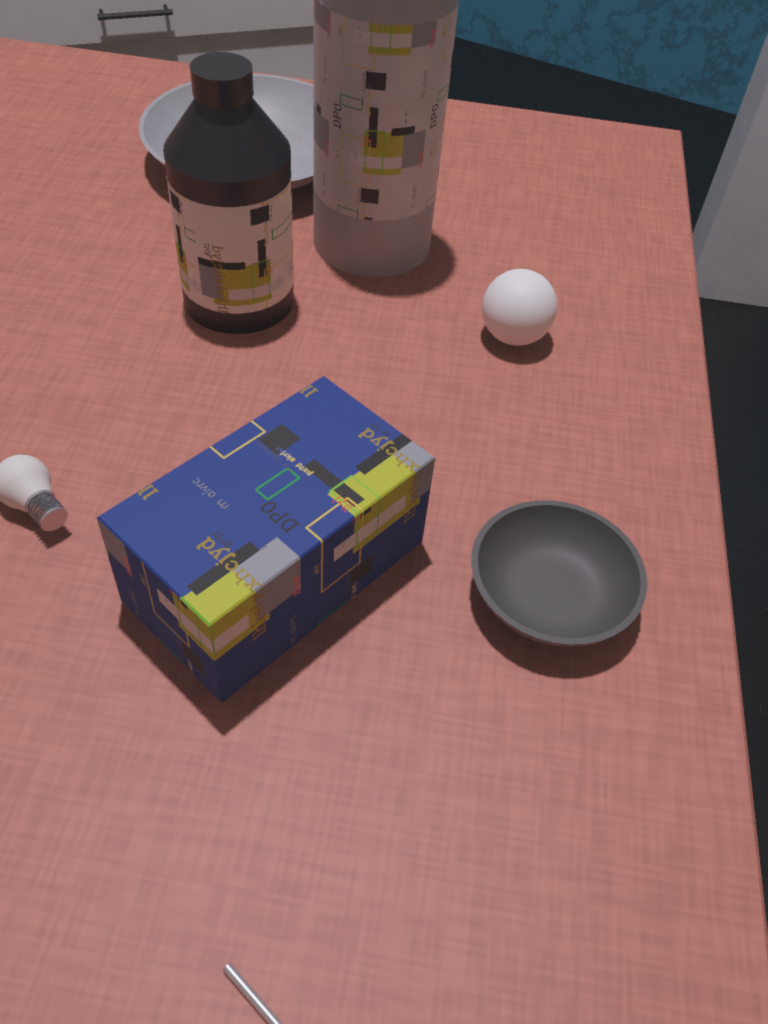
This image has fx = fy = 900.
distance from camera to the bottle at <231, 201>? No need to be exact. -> 45 cm
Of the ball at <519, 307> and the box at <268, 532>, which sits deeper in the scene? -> The ball
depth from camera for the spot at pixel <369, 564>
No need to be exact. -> 40 cm
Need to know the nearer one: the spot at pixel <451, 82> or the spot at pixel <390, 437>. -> The spot at pixel <390, 437>
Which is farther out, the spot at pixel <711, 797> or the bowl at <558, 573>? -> The bowl at <558, 573>
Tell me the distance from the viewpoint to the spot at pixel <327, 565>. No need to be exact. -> 37 cm
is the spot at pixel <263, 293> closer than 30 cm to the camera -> No
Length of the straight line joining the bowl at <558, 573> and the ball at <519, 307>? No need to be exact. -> 16 cm
